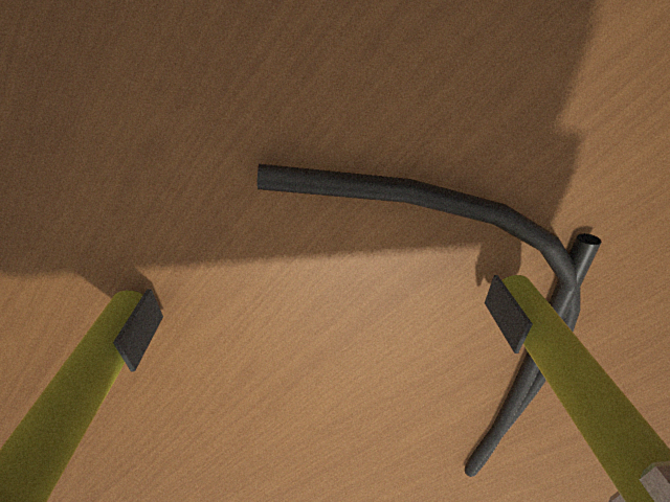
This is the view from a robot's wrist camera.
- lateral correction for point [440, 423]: right
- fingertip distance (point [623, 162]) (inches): 3.6
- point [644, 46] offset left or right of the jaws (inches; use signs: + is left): -2.8
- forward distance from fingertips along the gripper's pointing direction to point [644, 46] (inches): 0.2
